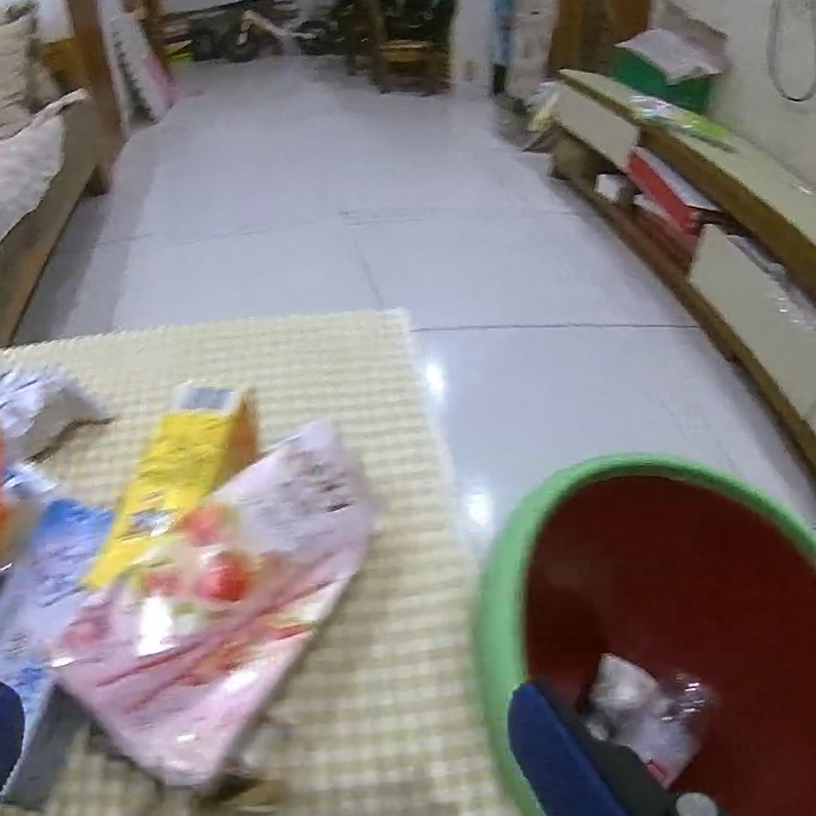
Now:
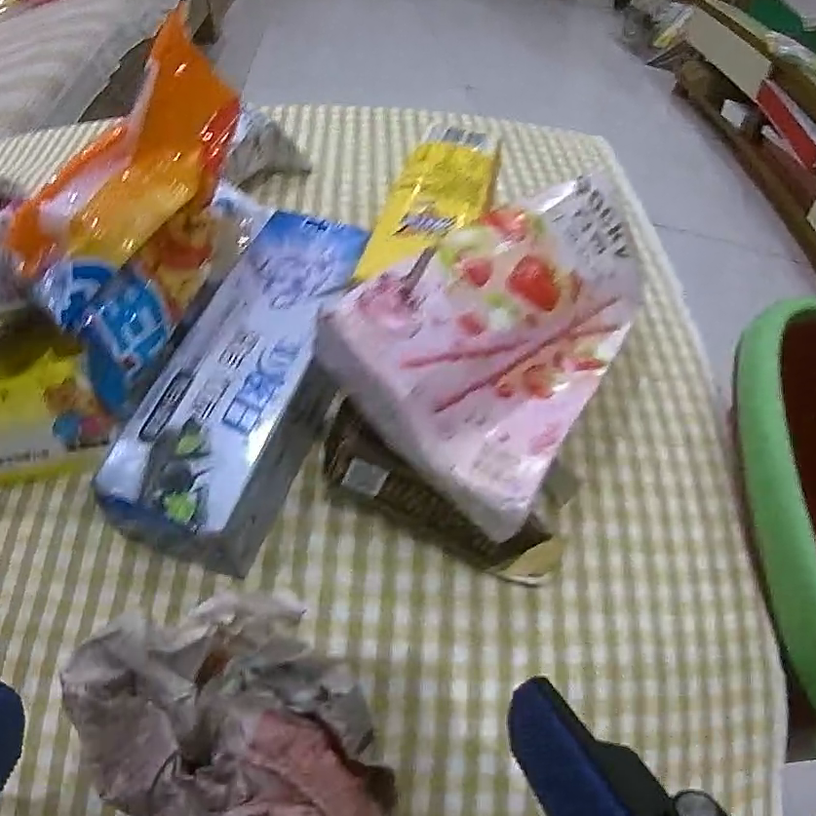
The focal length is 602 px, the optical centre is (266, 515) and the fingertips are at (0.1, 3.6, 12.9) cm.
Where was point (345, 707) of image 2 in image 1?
out of view
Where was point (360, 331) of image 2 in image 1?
[62, 662]
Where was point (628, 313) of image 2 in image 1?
[348, 560]
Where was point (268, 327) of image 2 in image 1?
[36, 625]
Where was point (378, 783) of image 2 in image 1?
out of view
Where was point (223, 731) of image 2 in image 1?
out of view
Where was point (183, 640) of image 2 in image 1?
out of view
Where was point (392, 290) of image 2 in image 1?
[90, 621]
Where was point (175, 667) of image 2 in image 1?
out of view
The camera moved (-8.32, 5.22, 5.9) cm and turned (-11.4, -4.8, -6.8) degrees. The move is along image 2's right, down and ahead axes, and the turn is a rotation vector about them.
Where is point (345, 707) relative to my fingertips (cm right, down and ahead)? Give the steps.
Match in image 1: out of view, so can't triangulate
Estimated depth ~ 13.7 cm
Right of the camera ~ 1.9 cm
Down from the camera ~ 4.6 cm
Offset = (right, down, depth) - fingertips = (1.9, 4.6, 13.7) - (0.1, 3.6, 12.9) = (1.8, 1.0, 0.8) cm
Between the fingers? maybe
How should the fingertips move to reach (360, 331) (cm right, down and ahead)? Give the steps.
Match in image 1: (62, 662)
Lens distortion: too large to triangulate
Estimated depth ~ 15.4 cm
Right of the camera ~ 2.5 cm
Down from the camera ~ -4.9 cm
Offset = (right, down, depth) - fingertips = (2.5, -4.9, 15.4) - (0.1, 3.6, 12.9) = (2.4, -8.5, 2.5) cm
Between the fingers? no
